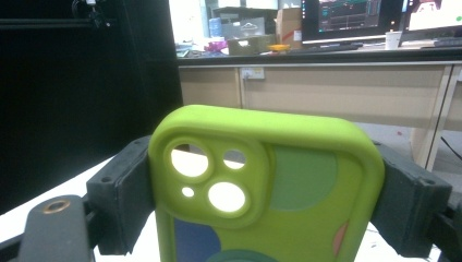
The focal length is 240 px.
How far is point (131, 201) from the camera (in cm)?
7.3
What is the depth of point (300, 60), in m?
1.024
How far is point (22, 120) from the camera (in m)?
0.964
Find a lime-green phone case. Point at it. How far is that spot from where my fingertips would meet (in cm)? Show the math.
Where the fingertips would meet: pixel (249, 149), depth ≈ 11.2 cm
Lime-green phone case: pixel (279, 207), depth ≈ 8.3 cm
Ahead = object depth - fingertip depth = 8.3 - 11.2 = -2.9 cm
Right of the fingertips ≈ 0.8 cm
Down from the fingertips ≈ 1.8 cm
Distance = √(ahead² + right² + down²) = √((-2.9)² + 0.8² + 1.8²) = 3.5 cm
